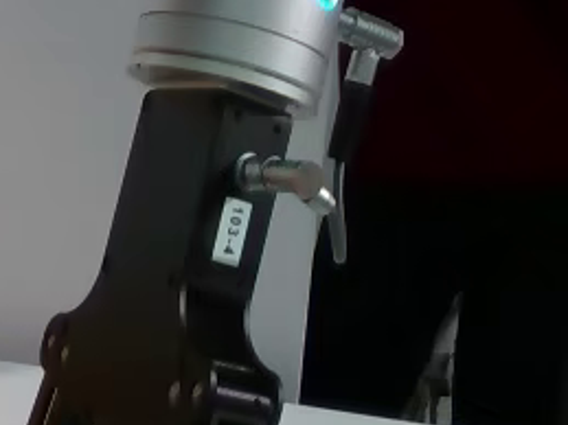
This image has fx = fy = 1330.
The spot at [297, 412] is how far from the camera, in metres? Roughly is fine. Answer: approx. 0.78 m
What depth would a depth sensor at the camera report for the spot at [16, 263], in metres? Roughly is fine. Answer: approx. 0.83 m
What depth would a depth sensor at the camera report for the spot at [53, 204], in metres? Roughly is fine. Answer: approx. 0.83 m
At what distance from the camera does the spot at [553, 117] appear, in metres? Roughly is fine. Answer: approx. 1.32 m
